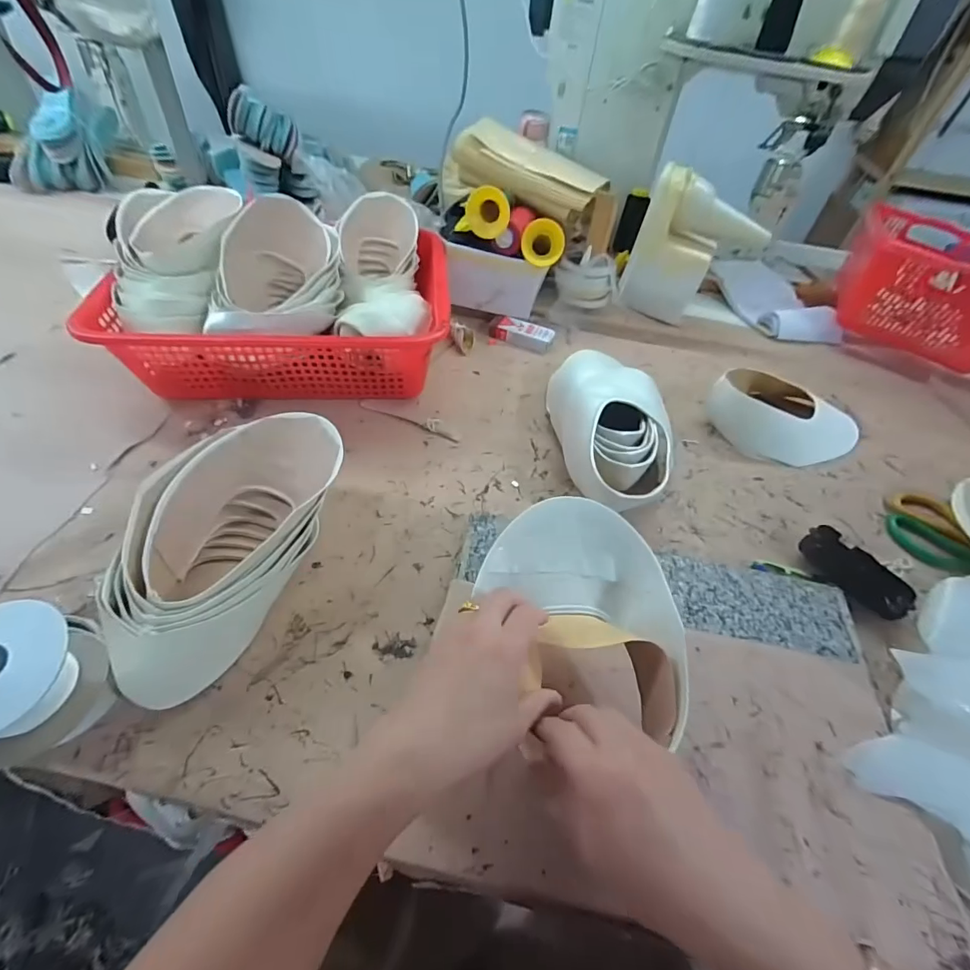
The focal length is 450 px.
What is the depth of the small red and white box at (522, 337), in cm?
75.0
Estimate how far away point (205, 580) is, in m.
0.386
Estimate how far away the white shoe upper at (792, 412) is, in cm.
63.9
